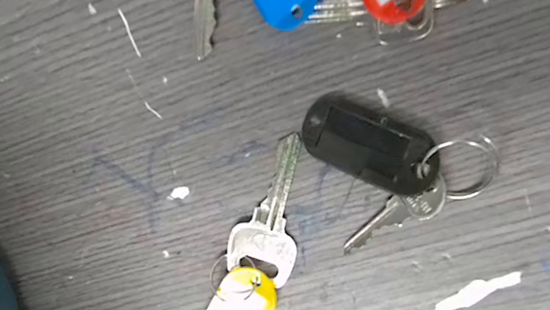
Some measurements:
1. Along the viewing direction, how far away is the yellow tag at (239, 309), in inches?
8.4in
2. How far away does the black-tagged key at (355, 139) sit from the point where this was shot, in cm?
19.1cm
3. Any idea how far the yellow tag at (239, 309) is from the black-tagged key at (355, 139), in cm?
7.4cm
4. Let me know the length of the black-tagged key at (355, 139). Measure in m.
0.048m
